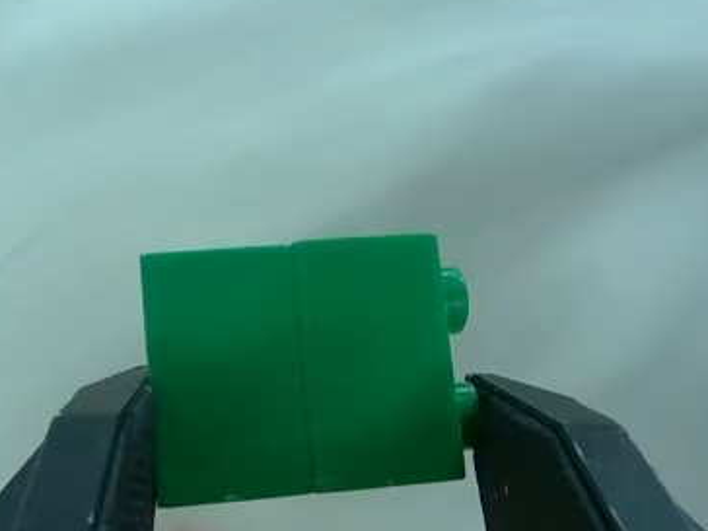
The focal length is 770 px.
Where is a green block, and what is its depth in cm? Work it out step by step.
Pixel: (218, 308)
Opposite edges: (216, 251), (235, 498)
Apparent size = √((235 - 216)² + (498 - 251)²) = 248 px
Actual size ≈ 3.1 cm
Depth = focal length · actual size / apparent size = 770 · 3.1 / 248 = 9.6 cm
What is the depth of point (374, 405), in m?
0.096
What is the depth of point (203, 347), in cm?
9.7
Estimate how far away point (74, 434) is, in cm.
8.0
